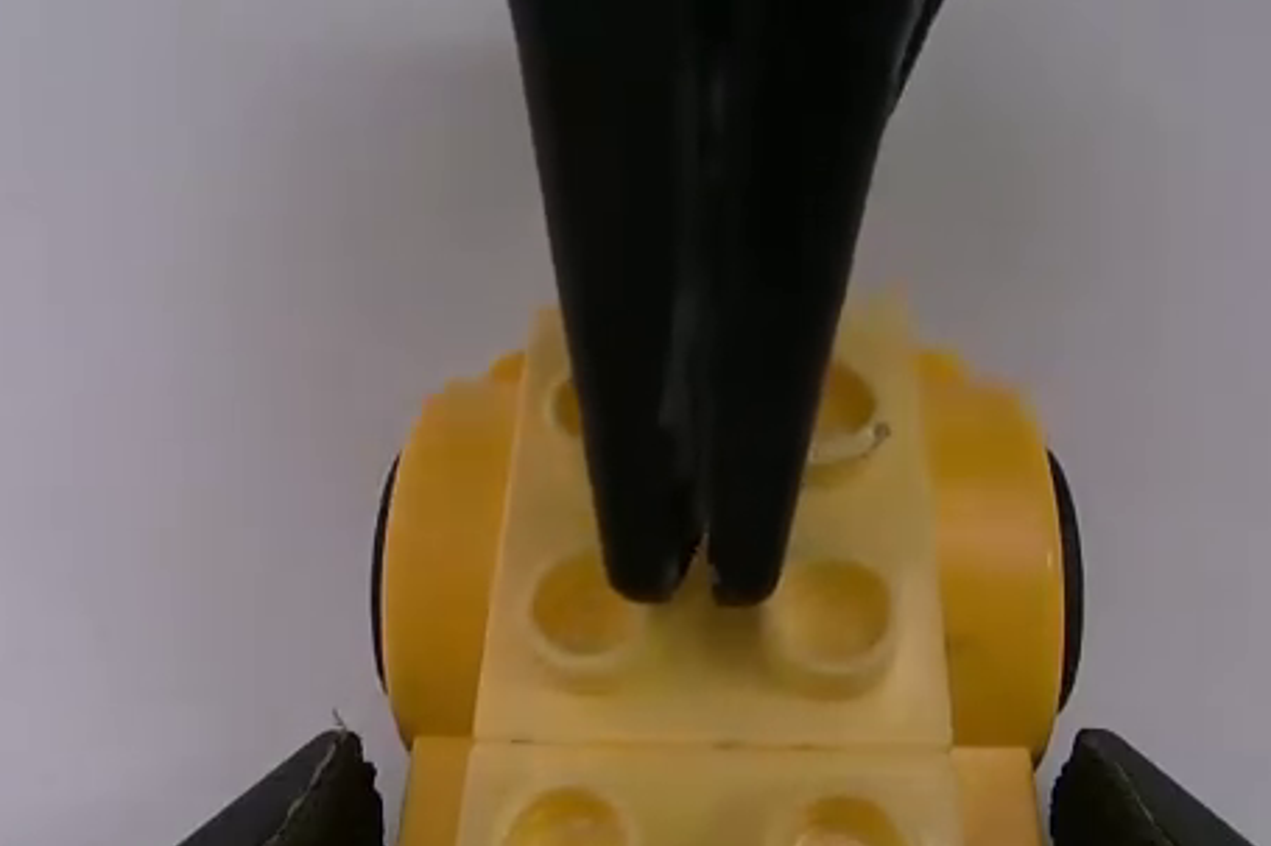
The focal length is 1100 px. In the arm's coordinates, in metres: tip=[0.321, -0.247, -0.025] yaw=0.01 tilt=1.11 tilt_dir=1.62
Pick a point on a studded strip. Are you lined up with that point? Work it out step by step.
Studded strip: pixel (710, 702)
Where the gripper would land, going straight down: (697, 799)
Gap right in the image ≈ 0.004 m
Gap up in the image ≈ -0.004 m
Image right, in the arm's axes = (cos(yaw), sin(yaw)) = (cos(0.01), sin(0.01)) = (1.000, 0.010)
Image up, in the arm's axes = (-sin(yaw), cos(yaw)) = (-0.010, 1.000)
Move = gap right × image right + gap up × image up = 0.004 × (1.000, 0.010) + (-0.004) × (-0.010, 1.000) = (0.004, -0.004) m
Target = tip + move = (0.321, -0.247) + (0.004, -0.004) = (0.325, -0.251) m
Distance to move = √(0.004² + (-0.004)²) = 0.006 m
Lined up (within 0.02 m)? 0.006 < 0.02, so yes
